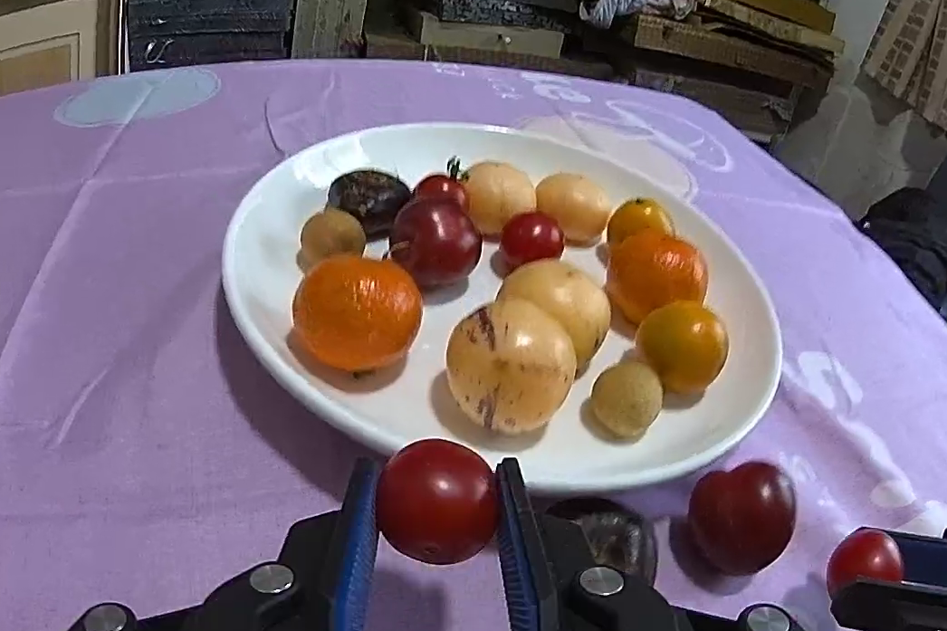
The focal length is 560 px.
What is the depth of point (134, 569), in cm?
14.6
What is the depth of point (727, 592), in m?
0.166
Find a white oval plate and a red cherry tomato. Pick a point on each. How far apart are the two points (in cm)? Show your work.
White oval plate: at (273, 297), depth: about 22.3 cm
Red cherry tomato: at (438, 502), depth: about 10.9 cm
Offset in the image plane: about 8.4 cm
Depth offset = 22.3 - 10.9 = 11.4 cm
Total distance = sqrt(offset in the image plane^2 + depth offset^2) = sqrt(8.4^2 + 11.4^2) = 14.2 cm
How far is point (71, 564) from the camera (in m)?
0.141
